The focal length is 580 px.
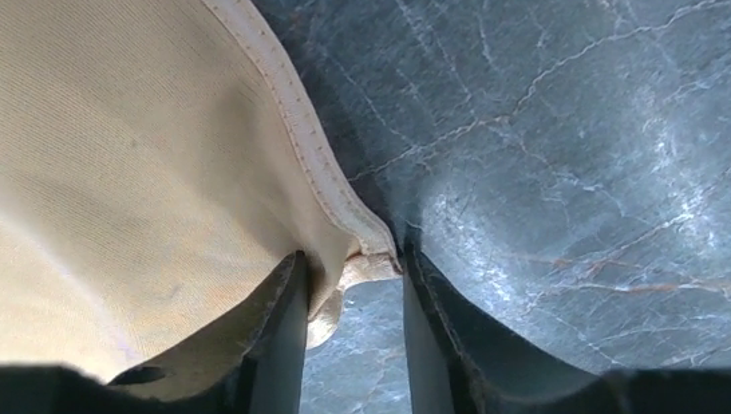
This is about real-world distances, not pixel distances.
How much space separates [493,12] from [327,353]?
115 millimetres

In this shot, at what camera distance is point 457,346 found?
0.287ft

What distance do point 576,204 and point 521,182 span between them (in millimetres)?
16

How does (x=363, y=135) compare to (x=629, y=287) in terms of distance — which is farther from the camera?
(x=629, y=287)

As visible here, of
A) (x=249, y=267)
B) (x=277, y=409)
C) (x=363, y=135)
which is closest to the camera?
(x=277, y=409)

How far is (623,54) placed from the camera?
111 millimetres

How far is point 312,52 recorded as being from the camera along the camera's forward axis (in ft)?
0.364

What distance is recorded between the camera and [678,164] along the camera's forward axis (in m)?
0.130

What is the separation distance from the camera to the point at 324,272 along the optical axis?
14.8 cm

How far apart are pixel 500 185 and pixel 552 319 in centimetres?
5.6

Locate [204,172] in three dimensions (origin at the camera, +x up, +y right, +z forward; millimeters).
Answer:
(8, -36, 128)

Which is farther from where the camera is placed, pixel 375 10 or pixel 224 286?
pixel 224 286

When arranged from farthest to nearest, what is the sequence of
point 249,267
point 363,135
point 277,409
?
point 249,267 → point 363,135 → point 277,409

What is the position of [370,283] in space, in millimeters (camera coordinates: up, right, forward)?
(-21, 1, 157)

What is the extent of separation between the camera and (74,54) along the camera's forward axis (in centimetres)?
10.9

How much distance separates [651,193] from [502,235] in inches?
1.41

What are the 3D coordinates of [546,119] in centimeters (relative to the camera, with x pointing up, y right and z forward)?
(1.8, 3.8, 12.2)

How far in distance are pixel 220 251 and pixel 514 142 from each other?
2.97 inches

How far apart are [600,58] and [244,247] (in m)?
0.091

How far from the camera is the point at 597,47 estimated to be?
0.111 metres

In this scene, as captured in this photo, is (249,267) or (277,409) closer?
(277,409)

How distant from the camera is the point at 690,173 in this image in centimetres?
13.2

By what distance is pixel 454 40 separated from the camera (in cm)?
10.9
